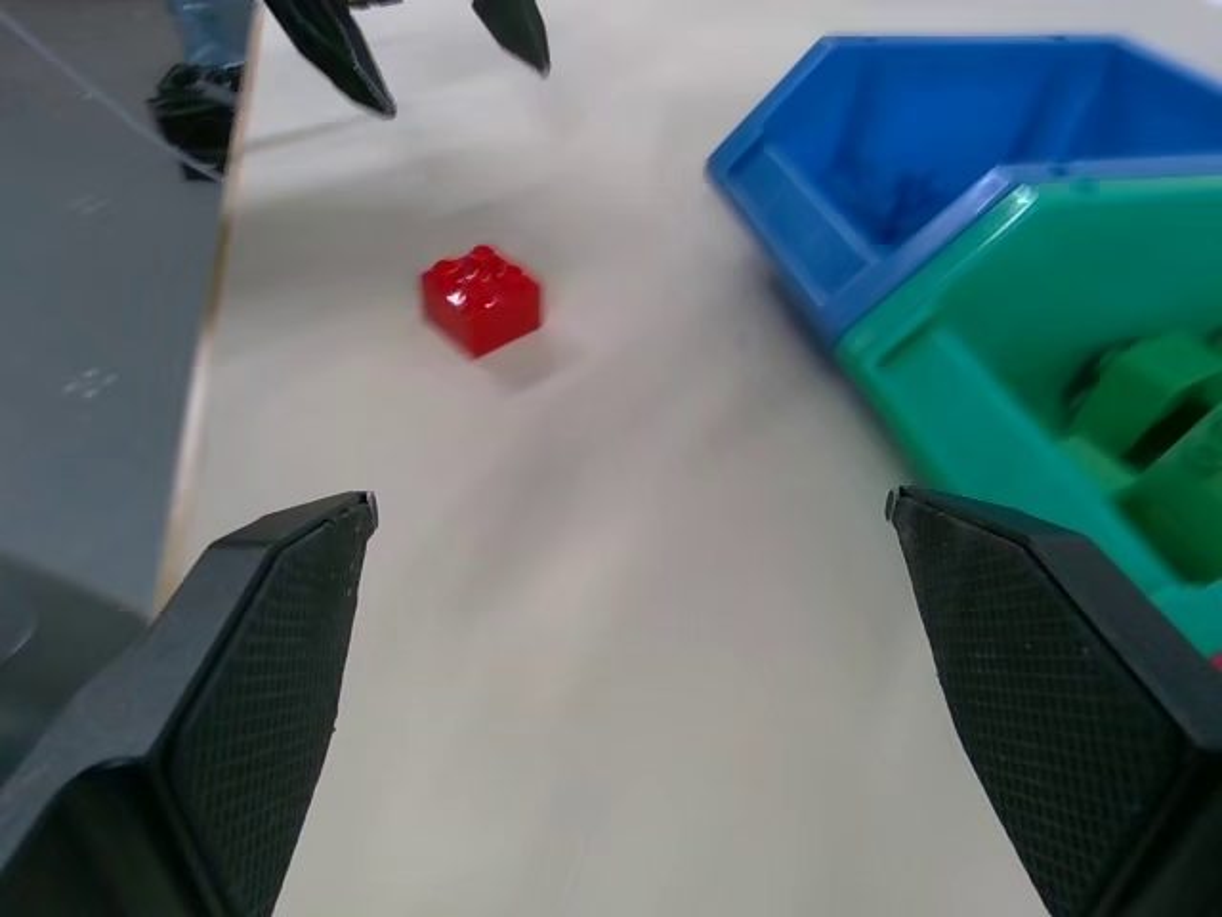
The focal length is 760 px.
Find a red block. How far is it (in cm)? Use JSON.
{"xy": [482, 297], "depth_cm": 25.7}
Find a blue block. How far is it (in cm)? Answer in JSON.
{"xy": [881, 148], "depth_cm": 30.8}
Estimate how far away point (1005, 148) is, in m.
0.323
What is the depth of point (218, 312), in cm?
27.2
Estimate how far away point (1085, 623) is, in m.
0.065
